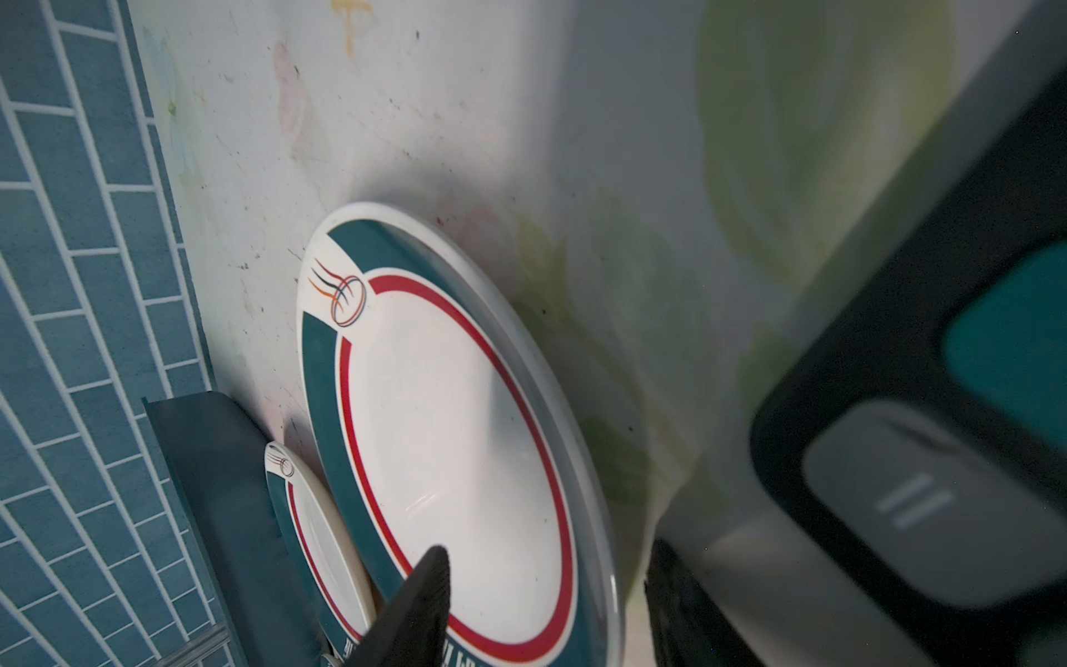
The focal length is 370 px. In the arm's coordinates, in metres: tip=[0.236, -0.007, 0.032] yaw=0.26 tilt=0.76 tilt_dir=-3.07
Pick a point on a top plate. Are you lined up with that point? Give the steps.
Top plate: pixel (453, 454)
Where the gripper would land, going straight down: (564, 537)
Error right in the image ~ -0.054 m
Error up in the image ~ -0.001 m
Image right, in the arm's axes = (cos(yaw), sin(yaw)) = (cos(0.26), sin(0.26)) = (0.966, 0.257)
Image up, in the arm's axes = (-sin(yaw), cos(yaw)) = (-0.257, 0.966)
Move = error right * image right + error up * image up = -0.054 * (0.966, 0.257) + (-0.001) * (-0.257, 0.966) = (-0.052, -0.015) m
Goal = tip + move = (0.236, -0.007) + (-0.052, -0.015) = (0.184, -0.022) m
Distance to move = sqrt((-0.052)**2 + (-0.015)**2) = 0.054 m
Lined up (within 0.02 m)? 0.054 >= 0.02, so no
